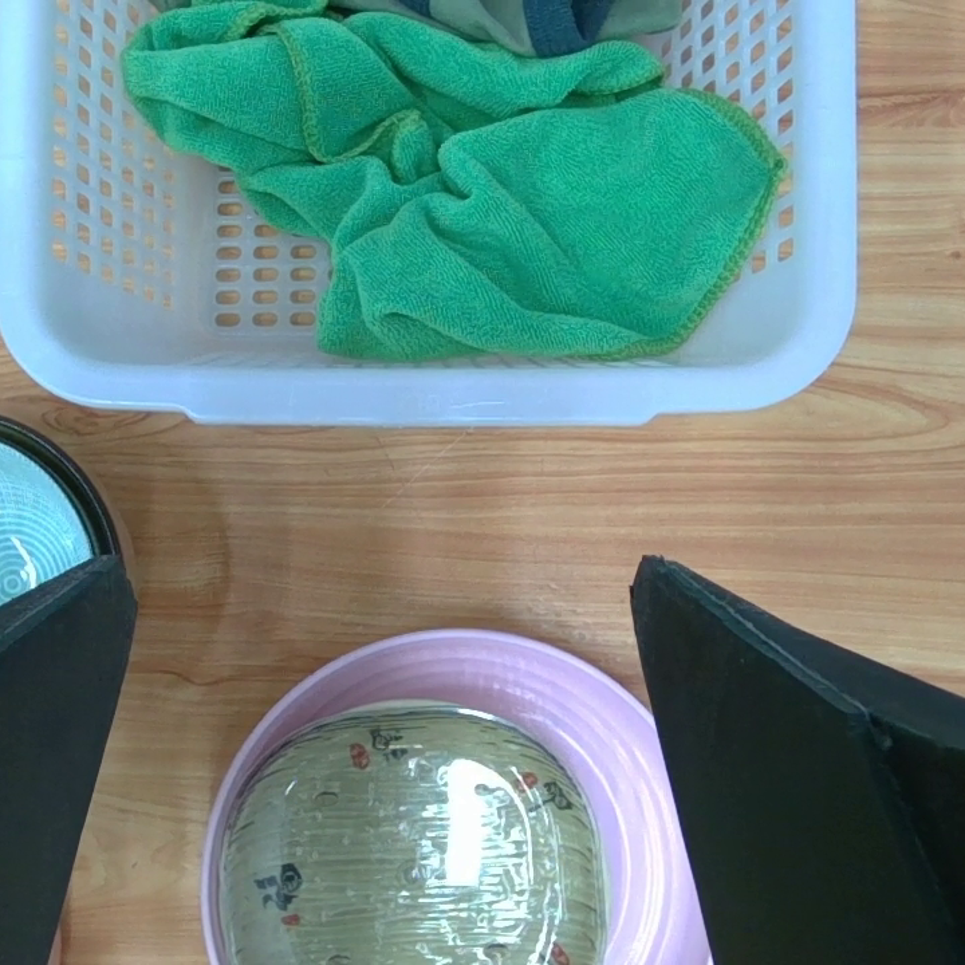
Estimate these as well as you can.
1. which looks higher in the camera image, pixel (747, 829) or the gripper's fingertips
The gripper's fingertips.
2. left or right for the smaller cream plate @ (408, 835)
Right.
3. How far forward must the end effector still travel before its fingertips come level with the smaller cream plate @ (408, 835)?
0.028 metres.
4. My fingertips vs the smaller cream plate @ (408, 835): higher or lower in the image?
Higher.
